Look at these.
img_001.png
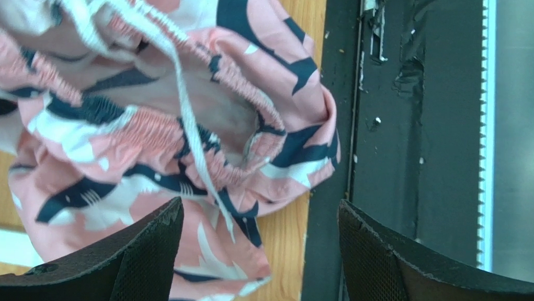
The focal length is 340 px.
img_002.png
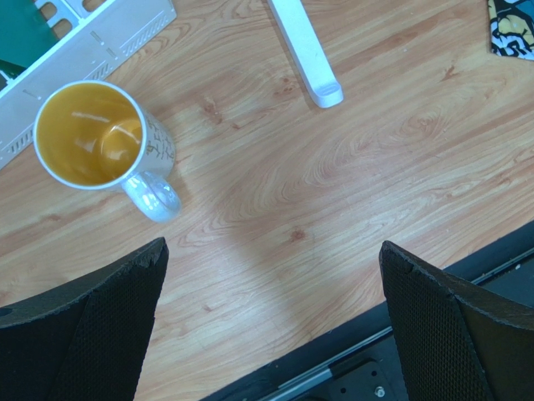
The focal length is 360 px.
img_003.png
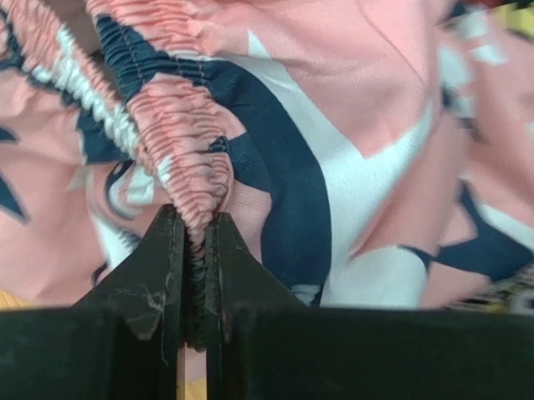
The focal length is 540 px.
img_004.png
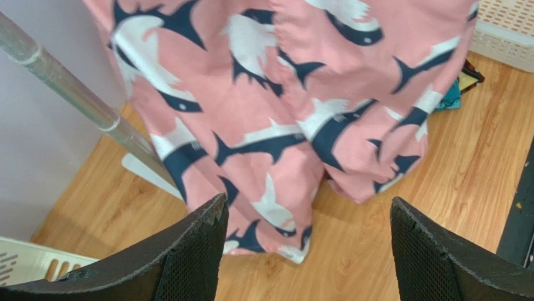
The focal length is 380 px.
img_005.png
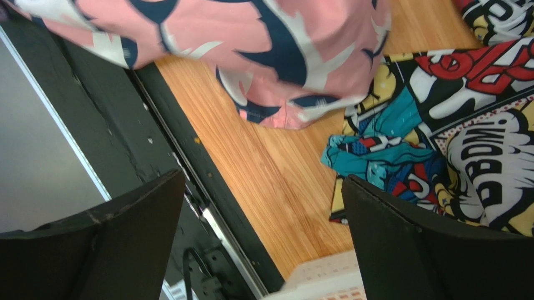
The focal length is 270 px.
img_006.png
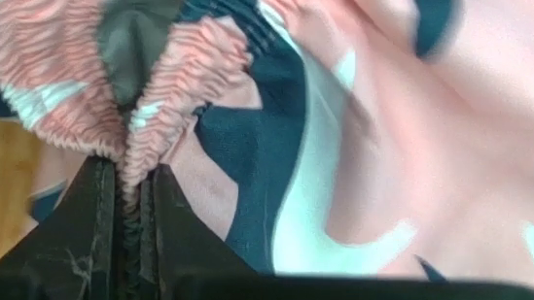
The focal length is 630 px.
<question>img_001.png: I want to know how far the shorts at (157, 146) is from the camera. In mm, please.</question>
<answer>196 mm</answer>
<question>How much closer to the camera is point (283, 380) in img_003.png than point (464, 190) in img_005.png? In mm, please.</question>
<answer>164 mm</answer>
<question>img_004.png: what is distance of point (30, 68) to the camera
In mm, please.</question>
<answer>331 mm</answer>
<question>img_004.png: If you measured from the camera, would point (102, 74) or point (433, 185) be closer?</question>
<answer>Point (433, 185)</answer>
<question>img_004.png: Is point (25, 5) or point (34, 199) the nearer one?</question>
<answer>Point (25, 5)</answer>
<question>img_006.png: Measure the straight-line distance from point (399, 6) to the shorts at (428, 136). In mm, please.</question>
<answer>32 mm</answer>
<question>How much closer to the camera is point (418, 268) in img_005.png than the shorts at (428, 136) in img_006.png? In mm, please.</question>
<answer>79 mm</answer>
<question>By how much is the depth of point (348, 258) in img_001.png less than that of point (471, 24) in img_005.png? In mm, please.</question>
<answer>131 mm</answer>
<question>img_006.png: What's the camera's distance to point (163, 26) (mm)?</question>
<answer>127 mm</answer>
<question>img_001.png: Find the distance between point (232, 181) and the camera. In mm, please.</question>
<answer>216 mm</answer>
